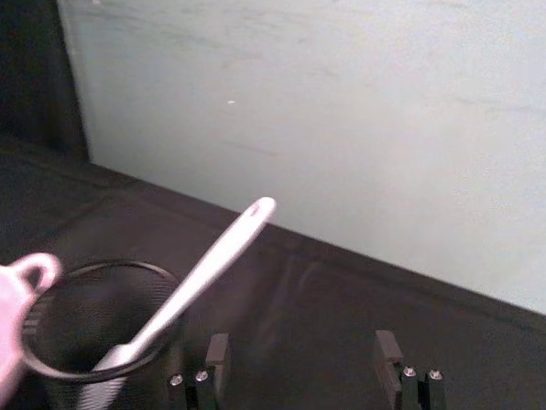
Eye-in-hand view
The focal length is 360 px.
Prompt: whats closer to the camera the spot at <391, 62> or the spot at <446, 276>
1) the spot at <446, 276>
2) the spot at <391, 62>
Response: 2

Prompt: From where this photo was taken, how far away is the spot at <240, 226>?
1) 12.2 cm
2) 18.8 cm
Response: 2

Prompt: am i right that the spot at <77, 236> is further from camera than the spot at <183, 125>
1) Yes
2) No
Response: 2

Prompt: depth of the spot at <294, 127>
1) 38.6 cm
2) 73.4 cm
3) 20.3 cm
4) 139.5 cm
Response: 2

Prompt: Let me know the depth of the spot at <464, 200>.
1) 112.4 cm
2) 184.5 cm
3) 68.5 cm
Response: 3

